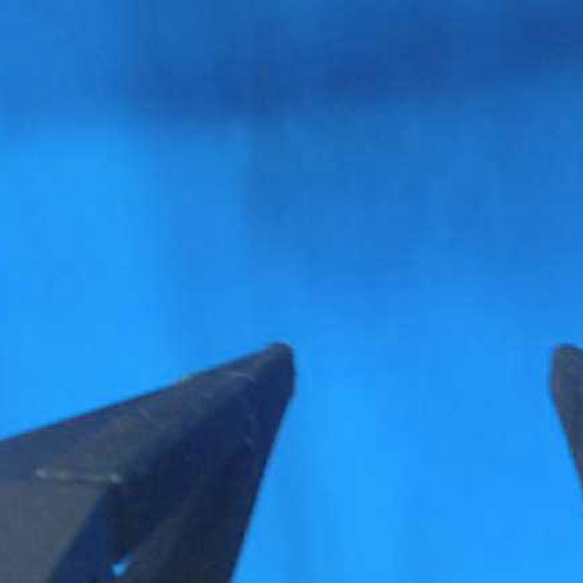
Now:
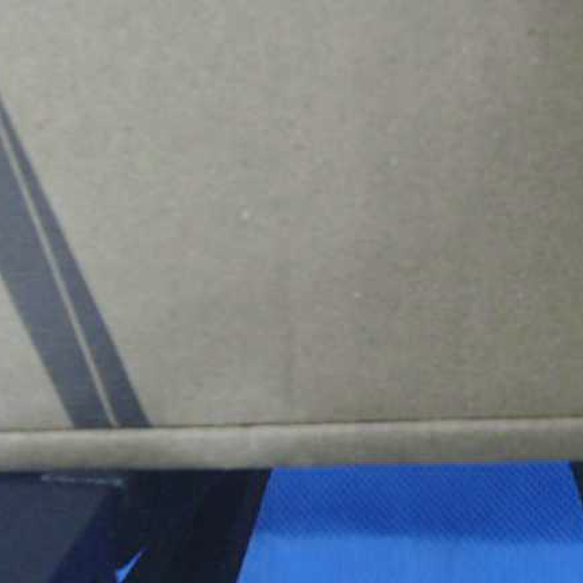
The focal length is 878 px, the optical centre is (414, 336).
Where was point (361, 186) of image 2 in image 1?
out of view
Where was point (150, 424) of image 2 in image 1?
out of view
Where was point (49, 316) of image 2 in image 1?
out of view
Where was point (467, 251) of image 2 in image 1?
out of view
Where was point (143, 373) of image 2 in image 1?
out of view
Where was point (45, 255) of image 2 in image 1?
out of view
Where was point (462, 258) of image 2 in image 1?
out of view
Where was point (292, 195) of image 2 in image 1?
out of view
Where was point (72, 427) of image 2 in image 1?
out of view
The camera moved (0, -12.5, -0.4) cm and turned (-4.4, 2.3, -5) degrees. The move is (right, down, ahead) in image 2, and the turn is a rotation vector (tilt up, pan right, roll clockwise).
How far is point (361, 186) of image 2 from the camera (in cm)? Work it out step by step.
In image 1: out of view, so can't triangulate
Depth by eye ≈ 7.9 cm
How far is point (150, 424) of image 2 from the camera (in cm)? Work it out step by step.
In image 1: out of view, so can't triangulate
Depth by eye ≈ 9.1 cm
